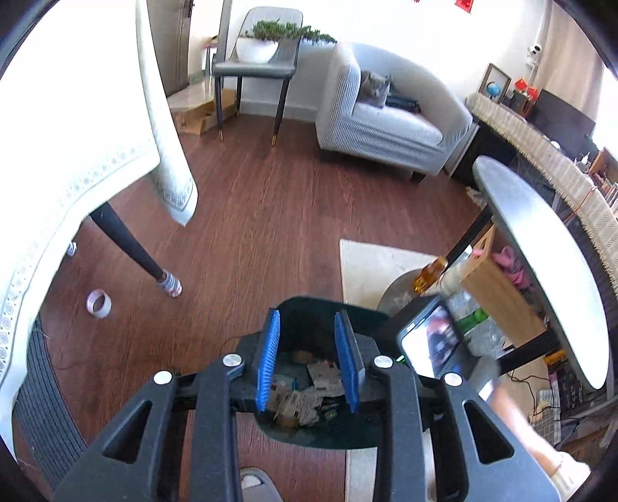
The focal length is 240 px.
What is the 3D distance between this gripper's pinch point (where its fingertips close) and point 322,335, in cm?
36.4

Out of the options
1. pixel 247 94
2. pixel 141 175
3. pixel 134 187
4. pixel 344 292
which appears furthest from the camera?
pixel 247 94

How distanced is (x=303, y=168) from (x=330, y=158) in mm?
205

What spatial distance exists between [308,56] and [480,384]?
164.8 centimetres

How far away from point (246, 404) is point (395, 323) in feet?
0.45

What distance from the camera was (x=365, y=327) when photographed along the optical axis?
0.40m

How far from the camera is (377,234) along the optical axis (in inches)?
35.43

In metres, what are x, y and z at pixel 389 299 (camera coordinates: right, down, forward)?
(0.207, 0.110, 0.567)

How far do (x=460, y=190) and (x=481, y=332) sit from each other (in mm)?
1395

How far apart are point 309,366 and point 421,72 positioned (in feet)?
5.17

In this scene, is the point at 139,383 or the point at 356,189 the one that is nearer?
the point at 139,383

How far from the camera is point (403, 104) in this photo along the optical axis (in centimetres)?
97.3

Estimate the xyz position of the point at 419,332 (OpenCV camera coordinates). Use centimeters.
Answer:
(8.7, 5.9, 16.2)

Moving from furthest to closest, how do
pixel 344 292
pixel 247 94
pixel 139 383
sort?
pixel 247 94 → pixel 344 292 → pixel 139 383

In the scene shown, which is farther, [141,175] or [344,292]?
[344,292]

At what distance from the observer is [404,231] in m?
0.95

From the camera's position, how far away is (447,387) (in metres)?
0.06

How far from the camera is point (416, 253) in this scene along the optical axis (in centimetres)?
88.2

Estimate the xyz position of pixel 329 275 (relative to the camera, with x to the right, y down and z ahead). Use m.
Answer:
(0.070, 0.062, 0.744)

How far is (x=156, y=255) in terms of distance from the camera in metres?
0.66

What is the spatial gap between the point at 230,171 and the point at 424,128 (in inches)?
36.71

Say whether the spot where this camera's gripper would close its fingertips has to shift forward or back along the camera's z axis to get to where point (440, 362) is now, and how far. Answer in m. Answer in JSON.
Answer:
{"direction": "forward", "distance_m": 0.019}

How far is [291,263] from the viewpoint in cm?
74.6

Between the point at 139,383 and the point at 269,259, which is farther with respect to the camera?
the point at 269,259

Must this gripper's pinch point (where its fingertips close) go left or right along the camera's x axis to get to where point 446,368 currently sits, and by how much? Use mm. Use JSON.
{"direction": "right", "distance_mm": 109}

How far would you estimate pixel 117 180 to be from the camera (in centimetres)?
20.6

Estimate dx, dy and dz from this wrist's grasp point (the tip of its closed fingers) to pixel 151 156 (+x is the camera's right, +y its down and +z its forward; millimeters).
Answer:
(-202, -164, 111)
